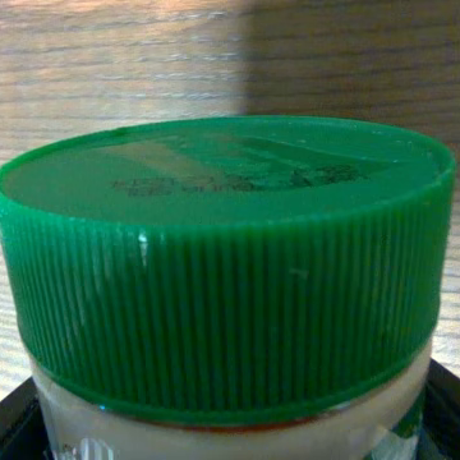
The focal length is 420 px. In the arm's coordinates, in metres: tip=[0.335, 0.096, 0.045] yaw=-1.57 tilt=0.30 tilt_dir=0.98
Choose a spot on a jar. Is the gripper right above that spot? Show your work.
Jar: at (222, 243)
Going straight down, the gripper lands at: (264, 285)
Error right in the picture: about 0.009 m (measured parallel to the ground, though from here the point appears left of the landing spot)
Error up in the picture: about 0.043 m
Picture right, in the arm's axes = (cos(yaw), sin(yaw)) = (cos(-1.57), sin(-1.57)) = (0.001, -1.000)
Picture up, in the arm's axes = (-sin(yaw), cos(yaw)) = (1.000, 0.001)
Move = error right * picture right + error up * picture up = 0.009 * (0.001, -1.000) + 0.043 * (1.000, 0.001) = (0.043, -0.009) m
Goal = tip + move = (0.335, 0.096) + (0.043, -0.009) = (0.378, 0.087) m
Length of the move = sqrt(0.043^2 + (-0.009)^2) = 0.044 m
Lined up (within 0.02 m)? 0.044 >= 0.02, so no
